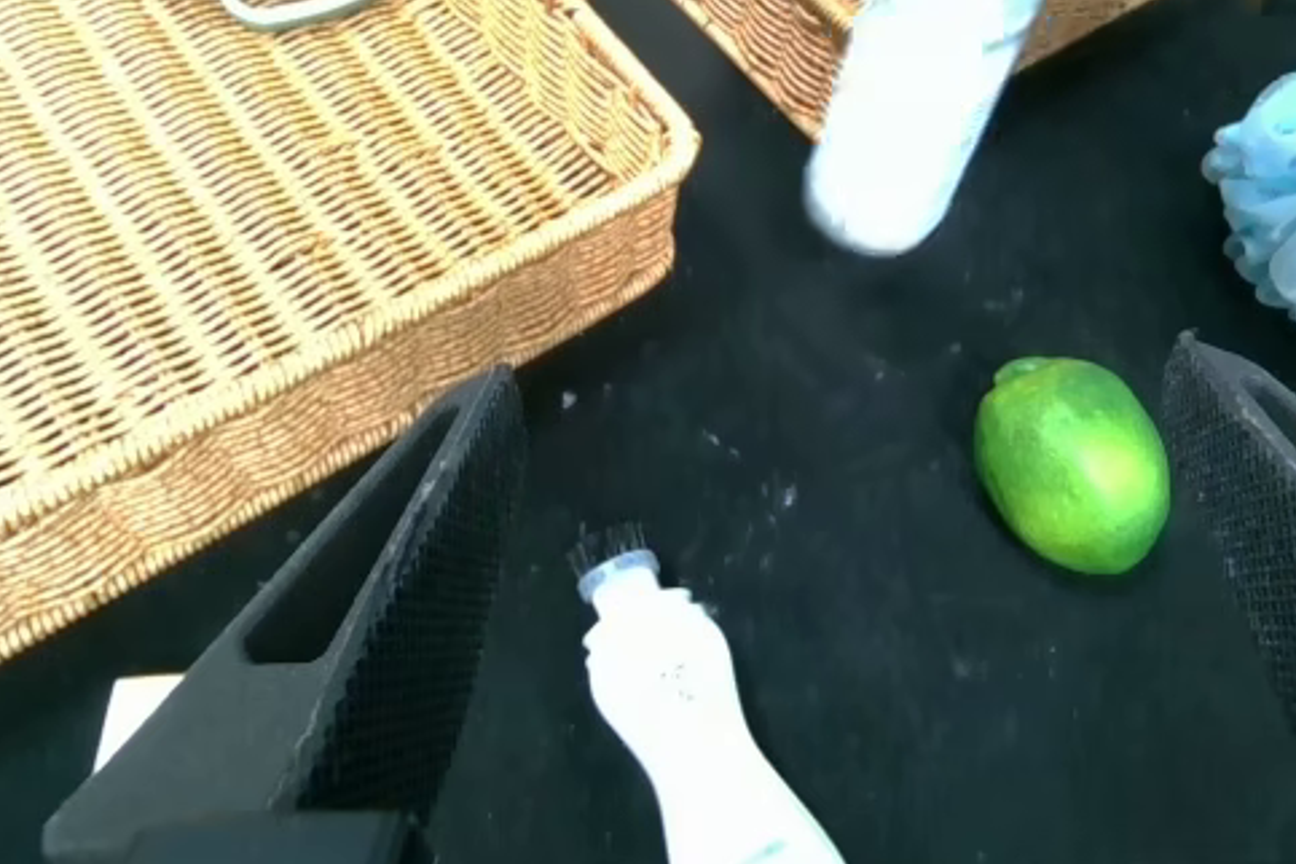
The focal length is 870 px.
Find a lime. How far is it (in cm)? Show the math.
Position in the image: (1071, 465)
Edge pixels: (1071, 360), (1071, 570)
Apparent size = 570 - 360 = 210 px
Real size ≈ 7.5 cm
Distance from the camera = focal length · real size / apparent size = 870 · 7.5 / 210 = 31.1 cm
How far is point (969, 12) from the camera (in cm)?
24.3
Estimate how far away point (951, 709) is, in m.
0.300
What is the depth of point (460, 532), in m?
0.096
